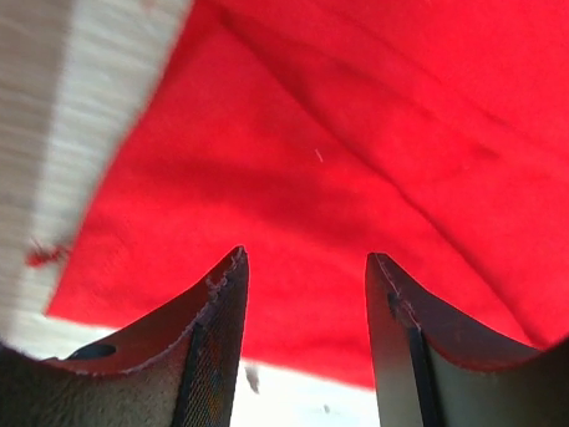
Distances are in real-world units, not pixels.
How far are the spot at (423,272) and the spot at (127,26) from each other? Estimated: 144 millimetres.
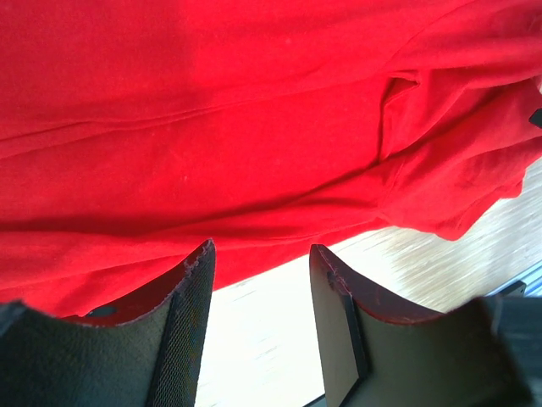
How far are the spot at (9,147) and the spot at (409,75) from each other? Estimated: 255 millimetres.
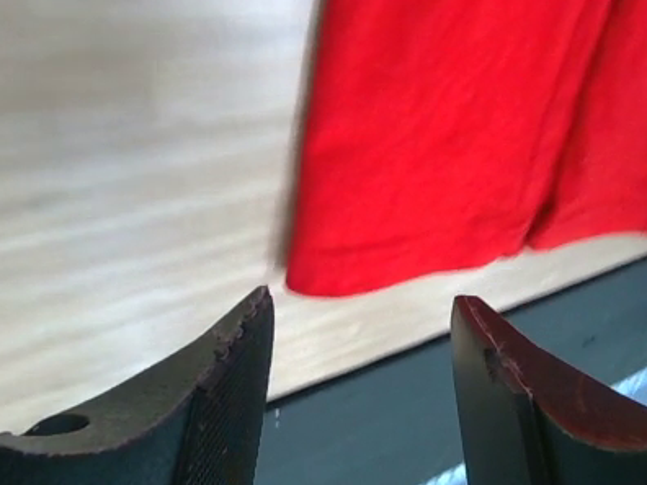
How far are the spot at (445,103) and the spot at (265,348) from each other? Estimated: 133 millimetres.
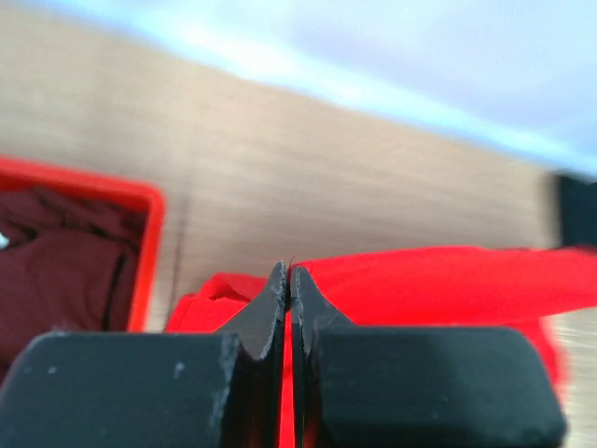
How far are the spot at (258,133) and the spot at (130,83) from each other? Estimated: 167 millimetres.
